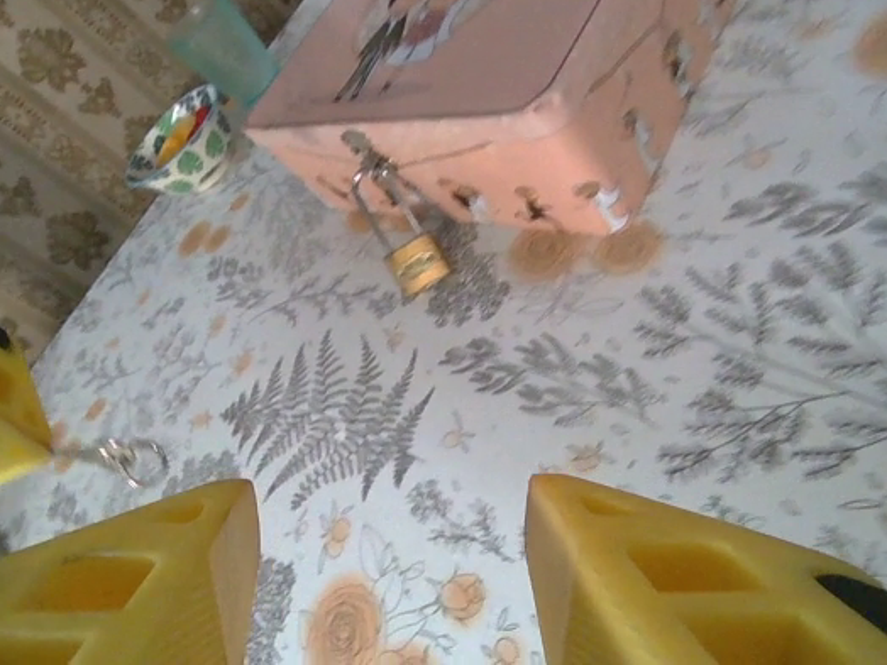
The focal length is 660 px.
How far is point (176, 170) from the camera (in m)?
0.583
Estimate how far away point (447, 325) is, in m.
0.336
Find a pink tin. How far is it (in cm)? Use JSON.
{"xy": [517, 48], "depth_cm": 28.3}
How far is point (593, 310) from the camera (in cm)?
28.8
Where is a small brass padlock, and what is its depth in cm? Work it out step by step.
Pixel: (418, 266)
Edges: (357, 132), (432, 284)
Apparent span = √((432 - 357)² + (284 - 132)²) = 169 px
Real span ≈ 8.8 cm
Distance = focal length × real span / apparent span = 660 × 8.8 / 169 = 34.4 cm
